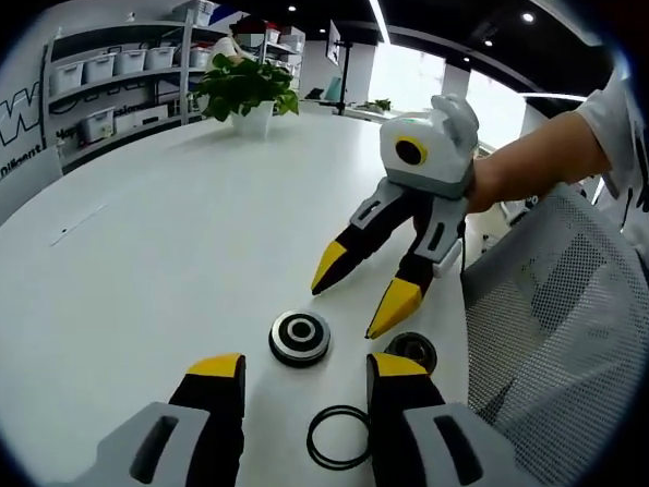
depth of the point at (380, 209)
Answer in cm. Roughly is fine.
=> 20 centimeters.
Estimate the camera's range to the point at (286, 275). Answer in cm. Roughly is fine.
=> 22 centimeters.
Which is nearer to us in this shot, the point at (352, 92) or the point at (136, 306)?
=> The point at (136, 306).
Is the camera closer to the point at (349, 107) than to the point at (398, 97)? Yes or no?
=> Yes.
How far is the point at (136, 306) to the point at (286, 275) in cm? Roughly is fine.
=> 15 centimeters.
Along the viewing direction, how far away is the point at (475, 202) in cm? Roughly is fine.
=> 18 centimeters.
